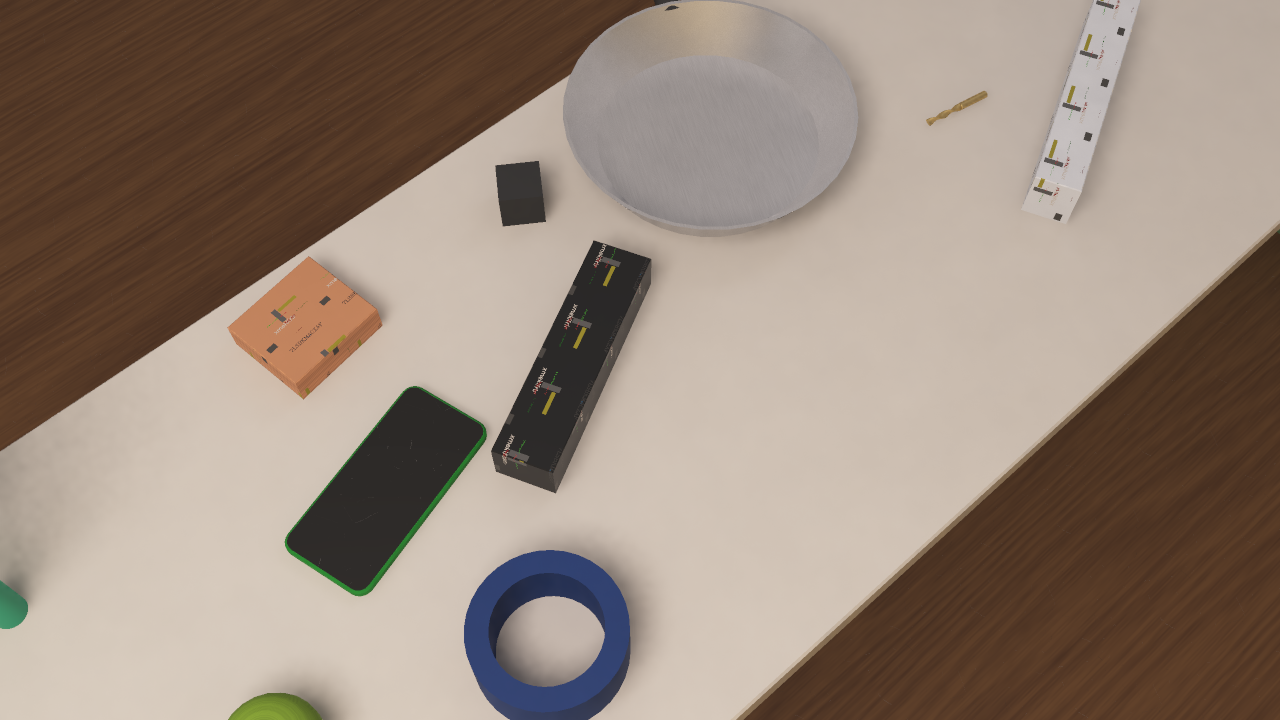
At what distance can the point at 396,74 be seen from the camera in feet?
7.147

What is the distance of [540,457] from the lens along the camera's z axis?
3.007 feet

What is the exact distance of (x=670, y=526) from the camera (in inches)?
36.67

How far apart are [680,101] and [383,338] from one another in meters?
0.328

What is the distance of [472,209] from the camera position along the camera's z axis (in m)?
1.065

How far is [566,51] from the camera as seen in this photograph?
2202 mm

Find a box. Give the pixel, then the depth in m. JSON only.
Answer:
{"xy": [1080, 110], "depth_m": 1.056}

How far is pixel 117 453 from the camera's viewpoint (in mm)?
960

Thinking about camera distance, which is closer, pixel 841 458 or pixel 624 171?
pixel 841 458

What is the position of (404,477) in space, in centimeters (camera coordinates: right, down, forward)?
(-17.0, 8.5, 94.1)

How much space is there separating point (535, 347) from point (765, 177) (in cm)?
24.3

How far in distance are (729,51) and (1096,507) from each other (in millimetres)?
988

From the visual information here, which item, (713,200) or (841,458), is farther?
(713,200)

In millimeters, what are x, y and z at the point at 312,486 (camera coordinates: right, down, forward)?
(-238, 92, 947)

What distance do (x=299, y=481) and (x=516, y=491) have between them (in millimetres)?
159

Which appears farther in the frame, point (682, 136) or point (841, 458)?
point (682, 136)

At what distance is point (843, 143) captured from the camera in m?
1.052

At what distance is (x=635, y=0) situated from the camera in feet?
7.407
